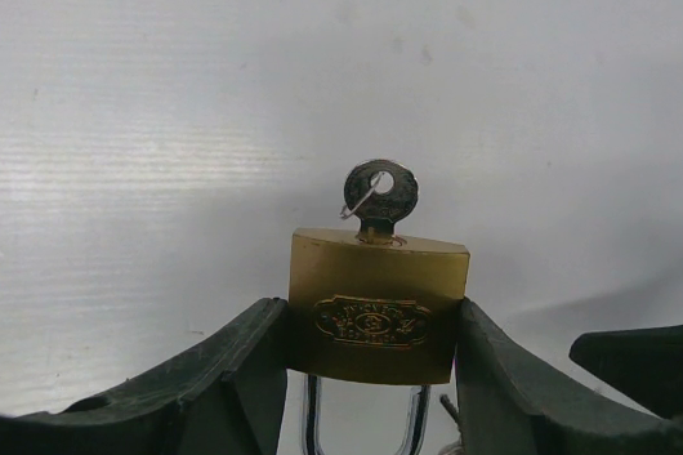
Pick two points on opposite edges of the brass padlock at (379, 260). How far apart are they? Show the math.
True size ≈ 5.9 cm
Edge pixels: (370, 381), (387, 160)
Size in pixels = √((387 - 370)² + (381 - 160)²) = 222 px
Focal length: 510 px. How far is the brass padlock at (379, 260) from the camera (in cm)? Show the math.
Depth = focal length · true size / size in pixels = 510 · 5.9 / 222 = 13.6 cm
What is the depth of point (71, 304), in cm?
22.2
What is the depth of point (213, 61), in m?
0.231
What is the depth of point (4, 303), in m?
0.214
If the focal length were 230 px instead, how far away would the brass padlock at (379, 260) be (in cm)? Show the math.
Depth = focal length · true size / size in pixels = 230 · 5.9 / 222 = 6.1 cm
